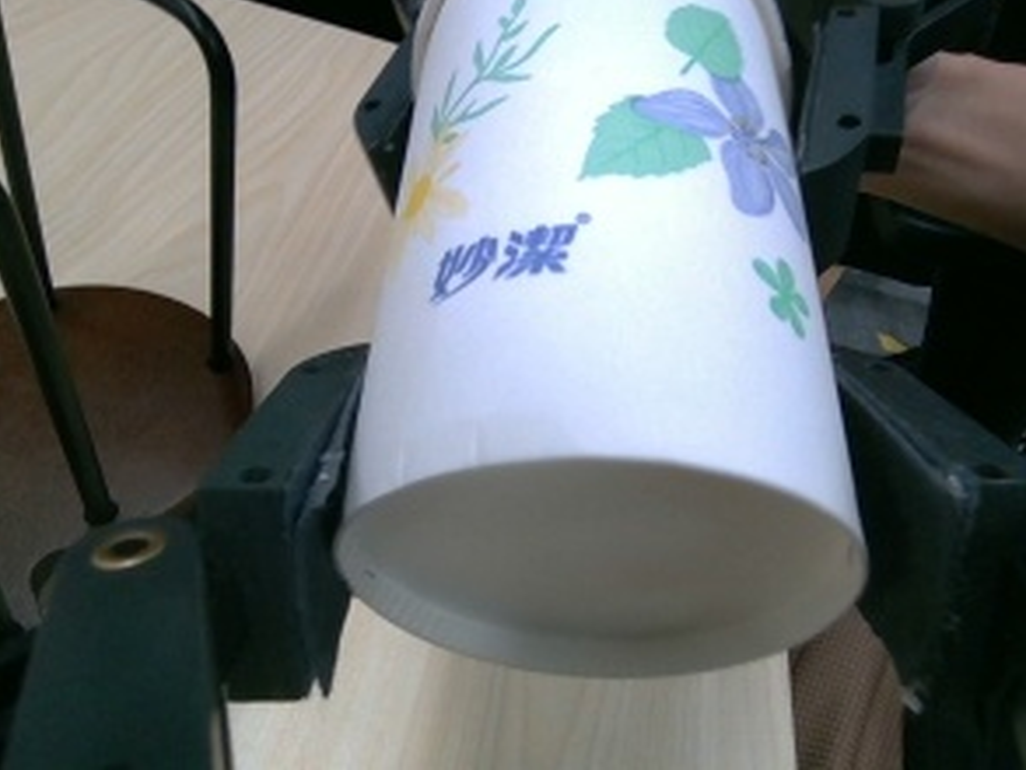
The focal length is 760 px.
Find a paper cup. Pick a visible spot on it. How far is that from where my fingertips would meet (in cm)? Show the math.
Where the fingertips would meet: at (580, 400), depth ≈ 11.4 cm
Paper cup: at (600, 530), depth ≈ 6.5 cm
Forward = object depth − fingertip depth = 6.5 − 11.4 = -4.9 cm
Right of the fingertips ≈ -0.2 cm
Down from the fingertips ≈ 0.8 cm
Straight-line distance = √(forward² + right² + down²) = √((-4.9)² + (-0.2)² + 0.8²) = 5.0 cm
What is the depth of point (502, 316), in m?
0.064
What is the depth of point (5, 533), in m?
0.198
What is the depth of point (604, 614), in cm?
8.0
